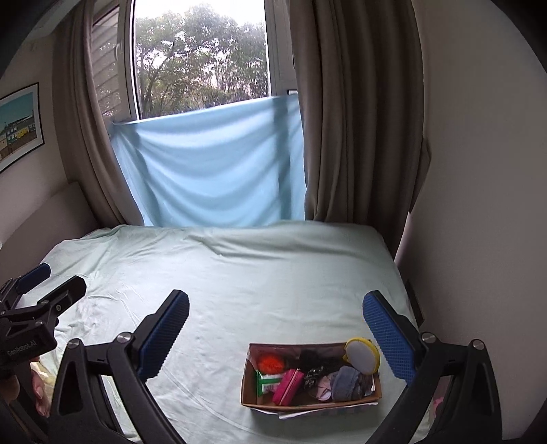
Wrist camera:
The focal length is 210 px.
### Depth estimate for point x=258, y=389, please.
about 0.415 meters

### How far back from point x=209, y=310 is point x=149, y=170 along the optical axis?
about 0.452 meters

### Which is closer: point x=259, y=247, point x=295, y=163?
point x=259, y=247

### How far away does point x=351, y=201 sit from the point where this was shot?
about 0.963 meters

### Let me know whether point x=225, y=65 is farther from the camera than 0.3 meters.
yes

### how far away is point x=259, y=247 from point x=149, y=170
about 0.882 meters

